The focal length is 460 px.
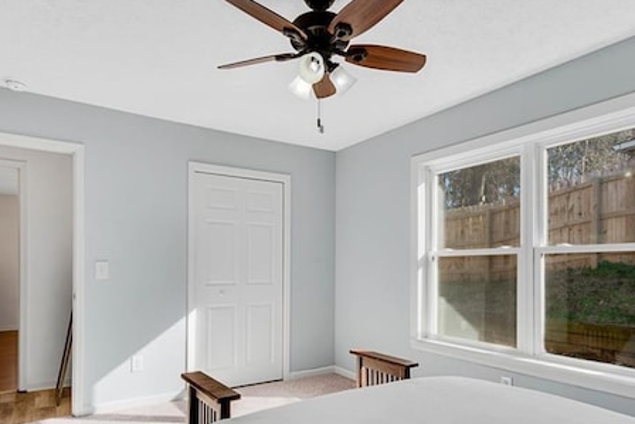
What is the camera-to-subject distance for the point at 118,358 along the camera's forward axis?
12.0 ft

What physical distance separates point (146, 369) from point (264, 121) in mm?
2295

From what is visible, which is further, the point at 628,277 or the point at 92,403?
the point at 92,403

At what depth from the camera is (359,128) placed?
167 inches

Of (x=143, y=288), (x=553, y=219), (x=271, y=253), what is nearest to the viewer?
(x=553, y=219)

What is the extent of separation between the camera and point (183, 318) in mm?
3997

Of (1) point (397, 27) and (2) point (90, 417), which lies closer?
(1) point (397, 27)

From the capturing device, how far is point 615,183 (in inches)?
107

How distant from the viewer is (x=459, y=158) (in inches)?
144

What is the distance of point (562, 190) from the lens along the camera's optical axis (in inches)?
118

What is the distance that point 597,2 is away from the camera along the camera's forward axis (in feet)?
7.27

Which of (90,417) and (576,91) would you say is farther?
(90,417)

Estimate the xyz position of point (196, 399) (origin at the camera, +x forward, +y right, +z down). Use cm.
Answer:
(222, -59, 92)

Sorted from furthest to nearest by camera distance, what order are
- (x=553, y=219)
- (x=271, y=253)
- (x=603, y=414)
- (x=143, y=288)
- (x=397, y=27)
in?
(x=271, y=253) → (x=143, y=288) → (x=553, y=219) → (x=397, y=27) → (x=603, y=414)

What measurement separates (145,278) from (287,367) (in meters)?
1.66

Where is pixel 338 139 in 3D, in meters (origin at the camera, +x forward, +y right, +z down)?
(4.60, 0.20, -0.69)

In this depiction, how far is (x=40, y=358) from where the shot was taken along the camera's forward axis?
4.22 meters

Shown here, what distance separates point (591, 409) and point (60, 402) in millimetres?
3918

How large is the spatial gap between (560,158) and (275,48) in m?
1.92

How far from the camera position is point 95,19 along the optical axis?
241cm

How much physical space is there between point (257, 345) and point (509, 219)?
2575 millimetres

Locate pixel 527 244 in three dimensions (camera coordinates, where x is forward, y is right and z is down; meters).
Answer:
(3.09, 1.41, 0.22)

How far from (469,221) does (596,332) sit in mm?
1218
